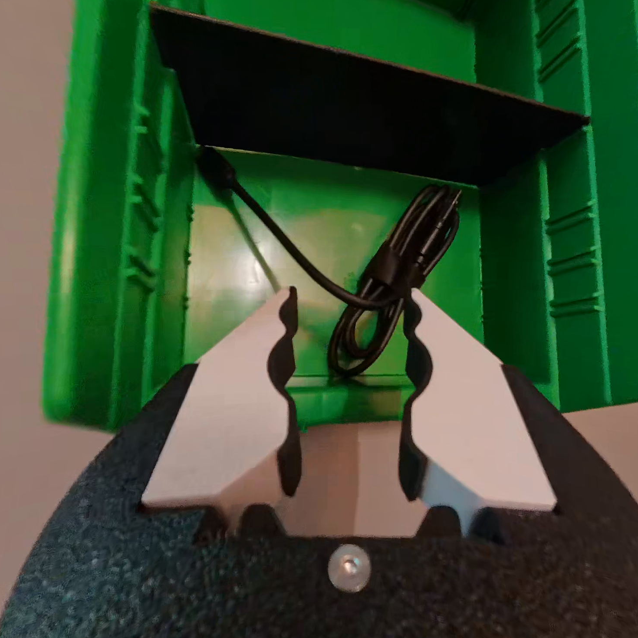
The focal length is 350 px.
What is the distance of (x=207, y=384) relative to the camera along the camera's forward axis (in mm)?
90

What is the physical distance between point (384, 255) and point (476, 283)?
80mm

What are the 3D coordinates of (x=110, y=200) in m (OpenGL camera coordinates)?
(-0.057, 0.033, -0.105)

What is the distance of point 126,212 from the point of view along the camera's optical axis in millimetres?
114

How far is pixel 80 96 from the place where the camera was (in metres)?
0.09

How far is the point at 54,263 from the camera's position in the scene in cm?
8.8

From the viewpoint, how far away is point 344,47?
0.23 meters

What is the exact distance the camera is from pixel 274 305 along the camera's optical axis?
0.401 ft

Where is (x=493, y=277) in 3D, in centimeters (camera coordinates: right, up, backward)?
(11.6, 2.7, -22.0)

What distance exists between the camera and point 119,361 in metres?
0.11

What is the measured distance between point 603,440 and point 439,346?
0.805 ft

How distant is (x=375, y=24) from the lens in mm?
235

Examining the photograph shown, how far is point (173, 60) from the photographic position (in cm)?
14.3

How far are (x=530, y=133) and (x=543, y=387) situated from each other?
0.444 feet

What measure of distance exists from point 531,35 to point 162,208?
23.5 centimetres

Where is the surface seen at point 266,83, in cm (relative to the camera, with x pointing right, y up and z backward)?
(-2.1, 9.9, -15.4)
